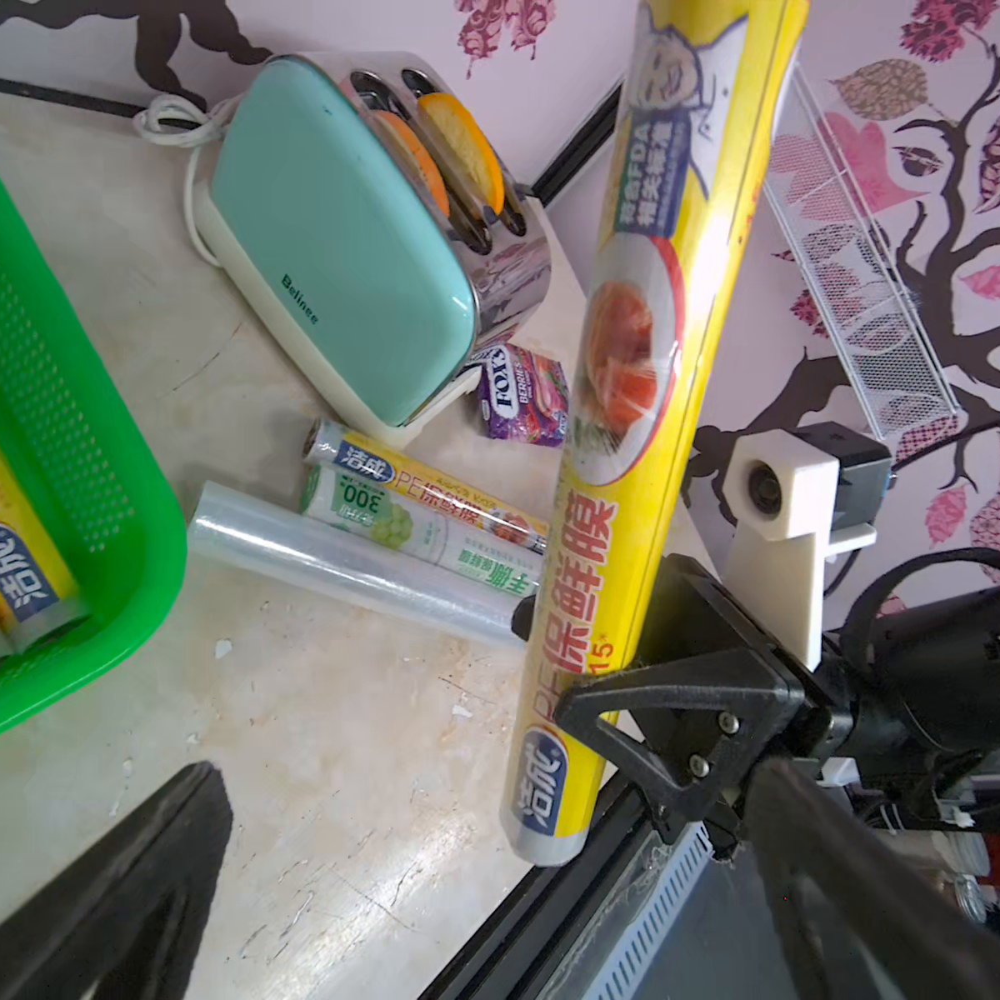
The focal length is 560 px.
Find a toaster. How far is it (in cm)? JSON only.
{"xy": [384, 272], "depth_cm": 41.5}
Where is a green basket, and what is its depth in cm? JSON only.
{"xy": [89, 491], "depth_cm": 32.4}
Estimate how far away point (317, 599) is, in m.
0.441
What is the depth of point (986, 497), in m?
0.672
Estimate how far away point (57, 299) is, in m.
0.313
